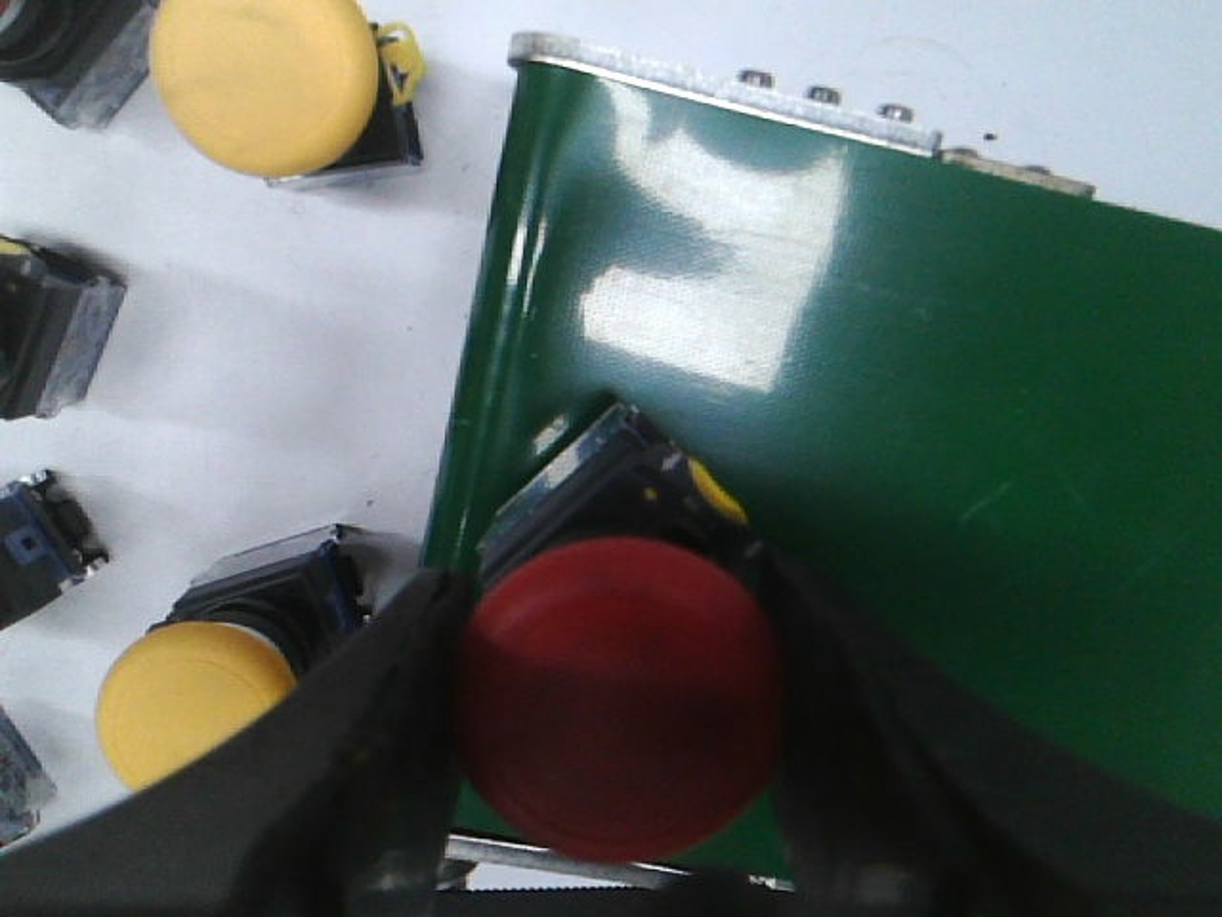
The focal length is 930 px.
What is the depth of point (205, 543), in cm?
25.1
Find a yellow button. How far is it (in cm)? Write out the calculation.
Location: (264, 81)
Endpoints: (159, 88), (377, 88)
Size in the image = 377 - 159 = 218 px
Physical size ≈ 3.7 cm
Distance from the camera = focal length × physical size / size in the image = 930 × 3.7 / 218 = 15.8 cm
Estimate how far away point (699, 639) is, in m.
0.11
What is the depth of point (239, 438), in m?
0.25
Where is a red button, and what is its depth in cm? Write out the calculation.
Location: (621, 660)
Endpoints: (459, 700), (781, 700)
Size in the image = 781 - 459 = 322 px
Physical size ≈ 3.9 cm
Distance from the camera = focal length × physical size / size in the image = 930 × 3.9 / 322 = 11.3 cm
